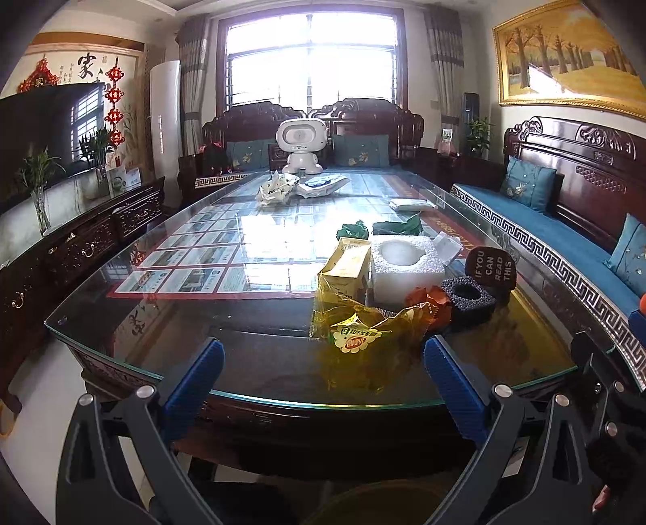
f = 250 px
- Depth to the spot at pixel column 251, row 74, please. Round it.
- approximately 196 cm
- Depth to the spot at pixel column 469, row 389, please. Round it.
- approximately 7 cm
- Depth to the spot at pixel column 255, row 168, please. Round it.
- approximately 211 cm
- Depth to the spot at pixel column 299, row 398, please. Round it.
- approximately 19 cm
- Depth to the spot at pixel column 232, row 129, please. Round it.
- approximately 209 cm
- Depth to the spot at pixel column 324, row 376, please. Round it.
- approximately 21 cm
